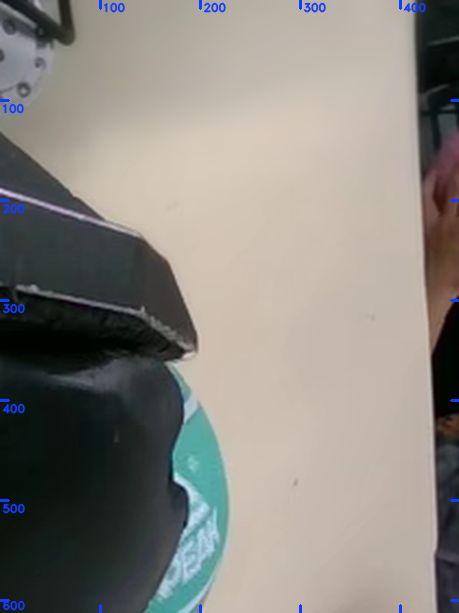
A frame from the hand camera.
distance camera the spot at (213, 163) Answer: 56.5 centimetres
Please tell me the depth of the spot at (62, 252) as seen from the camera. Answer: 6.8 centimetres
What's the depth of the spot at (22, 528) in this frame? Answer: 7.0 centimetres
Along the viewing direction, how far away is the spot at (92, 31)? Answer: 48.0 centimetres
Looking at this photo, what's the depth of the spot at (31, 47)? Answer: 33.9 centimetres
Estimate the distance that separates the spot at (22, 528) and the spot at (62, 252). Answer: 2.3 centimetres
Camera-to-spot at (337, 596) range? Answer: 71.3 centimetres
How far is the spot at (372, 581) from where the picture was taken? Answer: 76.3 centimetres
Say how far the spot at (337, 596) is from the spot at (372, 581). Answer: 6.3 centimetres
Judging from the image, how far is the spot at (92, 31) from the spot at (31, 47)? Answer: 15.0 centimetres
